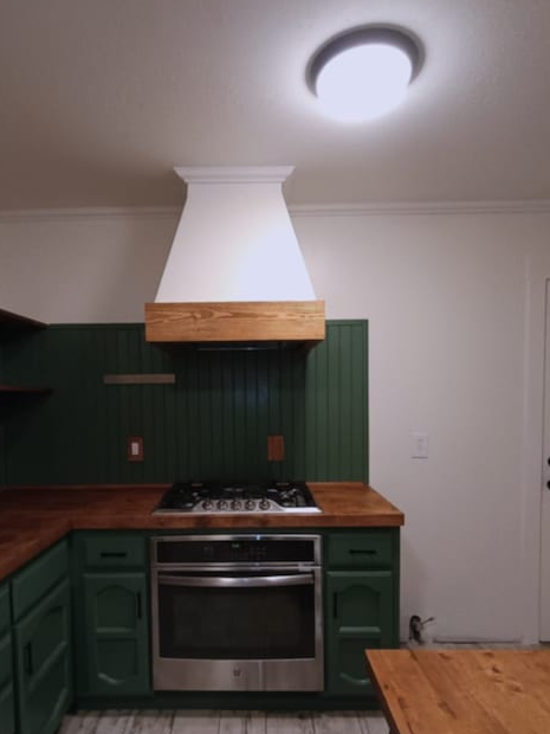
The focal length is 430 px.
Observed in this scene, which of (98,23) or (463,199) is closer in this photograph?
(98,23)

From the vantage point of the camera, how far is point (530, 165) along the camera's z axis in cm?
223

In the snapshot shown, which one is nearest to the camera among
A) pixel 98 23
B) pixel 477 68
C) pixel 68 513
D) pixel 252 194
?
pixel 98 23

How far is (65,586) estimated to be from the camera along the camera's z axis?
169cm

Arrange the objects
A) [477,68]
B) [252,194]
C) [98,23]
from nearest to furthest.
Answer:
[98,23] → [477,68] → [252,194]

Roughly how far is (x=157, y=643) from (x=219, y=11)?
2.27 m

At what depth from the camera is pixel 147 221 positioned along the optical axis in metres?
2.56

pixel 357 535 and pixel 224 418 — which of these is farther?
pixel 224 418

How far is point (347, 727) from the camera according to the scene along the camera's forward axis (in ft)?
5.60

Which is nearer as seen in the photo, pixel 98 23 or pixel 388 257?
pixel 98 23

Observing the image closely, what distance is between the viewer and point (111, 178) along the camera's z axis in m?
2.20

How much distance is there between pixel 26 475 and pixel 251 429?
1338mm

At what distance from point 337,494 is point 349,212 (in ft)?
5.12

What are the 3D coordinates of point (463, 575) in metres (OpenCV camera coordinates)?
(1.07, 1.20, 2.40)

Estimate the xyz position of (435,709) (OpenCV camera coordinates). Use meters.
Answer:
(0.28, 0.60, 0.71)

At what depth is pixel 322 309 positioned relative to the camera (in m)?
1.95

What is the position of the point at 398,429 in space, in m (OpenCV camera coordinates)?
(0.70, 0.37, 2.50)

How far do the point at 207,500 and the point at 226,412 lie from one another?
58 cm

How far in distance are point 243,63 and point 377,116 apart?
21.3 inches

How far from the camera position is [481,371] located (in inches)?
99.9

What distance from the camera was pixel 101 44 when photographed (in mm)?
1410

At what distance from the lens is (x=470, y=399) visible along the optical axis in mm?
2523

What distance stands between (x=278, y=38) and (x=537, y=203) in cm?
185
